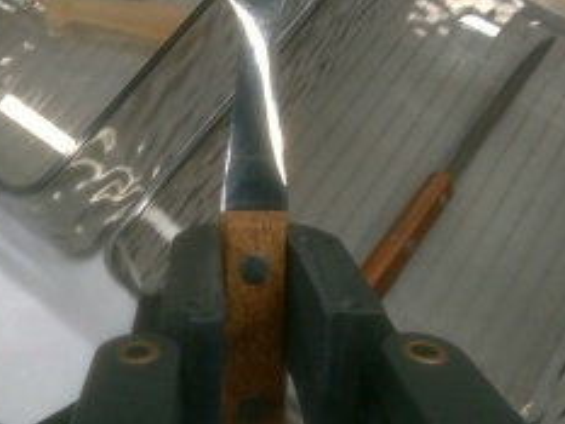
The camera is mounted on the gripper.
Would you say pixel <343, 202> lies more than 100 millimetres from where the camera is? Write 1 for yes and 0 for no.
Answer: 1
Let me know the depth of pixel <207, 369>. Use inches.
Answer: 2.7
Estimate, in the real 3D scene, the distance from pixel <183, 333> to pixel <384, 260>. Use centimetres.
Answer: 17.2
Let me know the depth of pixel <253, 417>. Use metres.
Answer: 0.085
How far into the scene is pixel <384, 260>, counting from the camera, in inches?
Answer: 9.1
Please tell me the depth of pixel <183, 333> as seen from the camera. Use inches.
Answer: 2.7
